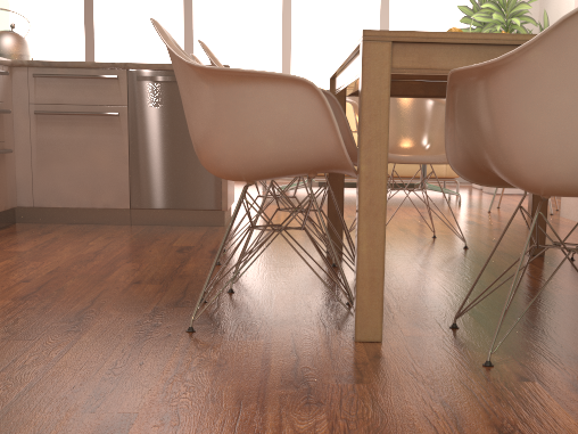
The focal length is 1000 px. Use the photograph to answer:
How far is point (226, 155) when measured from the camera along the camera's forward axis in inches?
111

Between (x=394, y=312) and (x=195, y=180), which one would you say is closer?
(x=394, y=312)

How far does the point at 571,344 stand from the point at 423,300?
2.52ft

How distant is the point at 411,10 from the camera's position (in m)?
10.8

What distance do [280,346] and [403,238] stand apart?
9.24 feet

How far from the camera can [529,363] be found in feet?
8.07

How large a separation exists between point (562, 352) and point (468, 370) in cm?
36

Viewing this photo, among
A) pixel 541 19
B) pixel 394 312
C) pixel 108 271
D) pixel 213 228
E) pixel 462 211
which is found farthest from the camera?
pixel 541 19

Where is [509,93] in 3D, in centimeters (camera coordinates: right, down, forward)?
(52, -29, 242)

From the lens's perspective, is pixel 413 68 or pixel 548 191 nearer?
pixel 548 191

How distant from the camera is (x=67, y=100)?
5.78 meters

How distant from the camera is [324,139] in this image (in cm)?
275

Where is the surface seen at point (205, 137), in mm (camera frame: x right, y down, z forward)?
(-229, -216, 2837)

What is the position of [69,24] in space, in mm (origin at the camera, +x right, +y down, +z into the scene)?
(-2250, -1956, 10807)

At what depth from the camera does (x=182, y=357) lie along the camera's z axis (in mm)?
2491

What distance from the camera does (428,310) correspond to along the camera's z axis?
126 inches

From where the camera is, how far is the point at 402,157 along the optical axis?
192 inches

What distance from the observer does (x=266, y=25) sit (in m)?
10.8

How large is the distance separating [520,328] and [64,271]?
6.12 ft

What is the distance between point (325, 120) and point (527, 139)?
57 cm

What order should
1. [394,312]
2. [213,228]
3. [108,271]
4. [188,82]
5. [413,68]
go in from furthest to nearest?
1. [213,228]
2. [108,271]
3. [394,312]
4. [188,82]
5. [413,68]

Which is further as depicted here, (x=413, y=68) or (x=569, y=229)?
(x=569, y=229)

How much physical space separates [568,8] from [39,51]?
5.35 m
